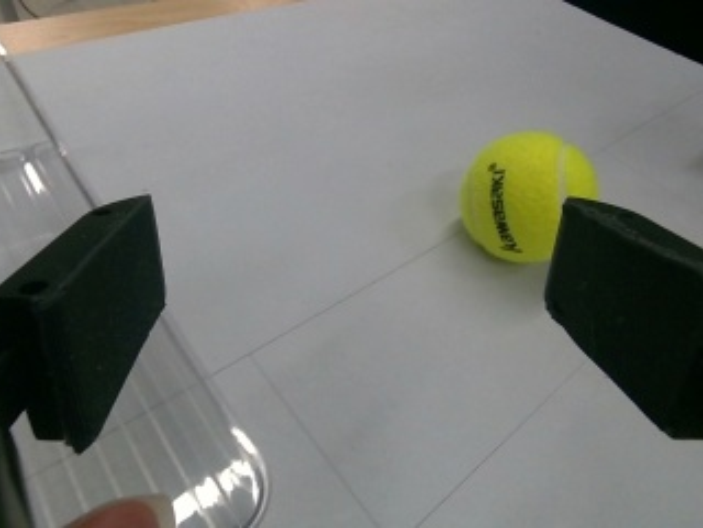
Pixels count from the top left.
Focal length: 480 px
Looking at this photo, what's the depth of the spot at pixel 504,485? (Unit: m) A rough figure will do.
about 0.18 m
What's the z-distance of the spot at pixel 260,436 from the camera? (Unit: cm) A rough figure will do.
about 18 cm
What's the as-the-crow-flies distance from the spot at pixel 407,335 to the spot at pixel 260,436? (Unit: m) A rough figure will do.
about 0.08 m
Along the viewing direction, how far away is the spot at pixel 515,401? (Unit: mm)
about 210 mm
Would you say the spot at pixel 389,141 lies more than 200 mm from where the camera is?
yes
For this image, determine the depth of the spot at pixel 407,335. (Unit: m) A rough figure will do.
about 0.22 m
